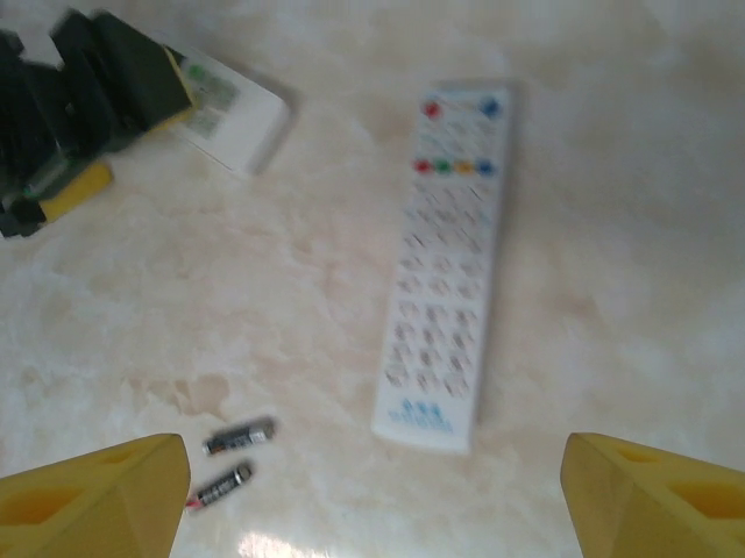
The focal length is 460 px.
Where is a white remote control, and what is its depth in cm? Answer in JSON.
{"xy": [438, 314], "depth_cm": 21.8}
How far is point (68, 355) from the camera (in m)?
0.314
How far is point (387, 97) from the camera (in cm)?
26.8
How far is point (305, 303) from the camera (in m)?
0.265
